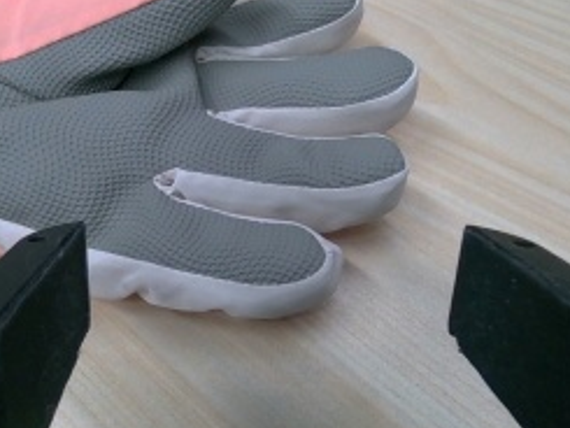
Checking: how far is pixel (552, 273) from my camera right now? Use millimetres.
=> Approximately 81 millimetres.
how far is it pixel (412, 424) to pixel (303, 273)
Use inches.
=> Approximately 1.9 inches.
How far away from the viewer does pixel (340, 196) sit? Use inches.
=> Approximately 5.5 inches.
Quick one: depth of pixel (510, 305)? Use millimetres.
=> Approximately 86 millimetres.
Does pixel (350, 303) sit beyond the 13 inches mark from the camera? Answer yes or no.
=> No.
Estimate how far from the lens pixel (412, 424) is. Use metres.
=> Approximately 0.135 metres.
